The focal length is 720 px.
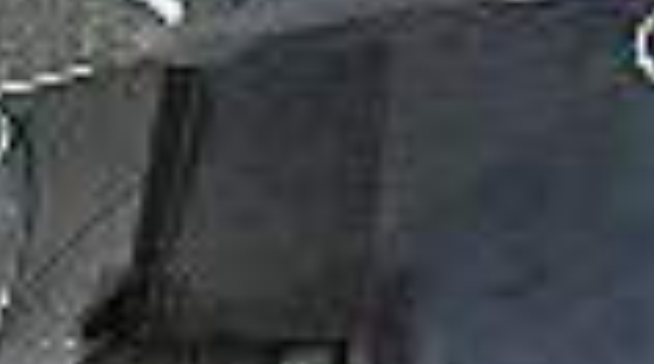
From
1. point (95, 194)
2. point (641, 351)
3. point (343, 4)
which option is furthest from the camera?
point (343, 4)

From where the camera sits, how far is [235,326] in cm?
51.5

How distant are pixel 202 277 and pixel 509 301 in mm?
225

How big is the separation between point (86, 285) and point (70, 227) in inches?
2.19

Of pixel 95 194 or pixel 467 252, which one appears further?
pixel 95 194

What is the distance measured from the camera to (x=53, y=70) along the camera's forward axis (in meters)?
0.983

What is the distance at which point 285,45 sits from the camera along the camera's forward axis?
34.30 inches

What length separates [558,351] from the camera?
0.419 meters

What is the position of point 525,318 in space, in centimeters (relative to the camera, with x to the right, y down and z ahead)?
(11.3, 7.9, 43.1)

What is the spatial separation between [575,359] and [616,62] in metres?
0.181

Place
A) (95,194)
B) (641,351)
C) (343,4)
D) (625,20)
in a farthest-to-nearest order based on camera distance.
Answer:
(343,4) → (95,194) → (625,20) → (641,351)

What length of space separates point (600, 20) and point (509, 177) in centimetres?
11.3

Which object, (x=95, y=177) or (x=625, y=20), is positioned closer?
(x=625, y=20)

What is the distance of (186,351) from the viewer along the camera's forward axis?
0.428 m

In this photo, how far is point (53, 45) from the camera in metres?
0.993

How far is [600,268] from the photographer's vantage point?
428mm

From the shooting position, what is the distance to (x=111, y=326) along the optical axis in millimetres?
516

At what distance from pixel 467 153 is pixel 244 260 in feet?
0.584

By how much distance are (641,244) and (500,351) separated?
97mm

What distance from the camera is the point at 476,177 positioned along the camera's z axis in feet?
1.550

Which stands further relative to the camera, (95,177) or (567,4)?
(95,177)

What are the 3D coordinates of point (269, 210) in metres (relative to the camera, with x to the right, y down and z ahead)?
(-0.045, 0.022, 0.550)

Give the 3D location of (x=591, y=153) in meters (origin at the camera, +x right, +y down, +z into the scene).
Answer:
(0.154, -0.016, 0.453)
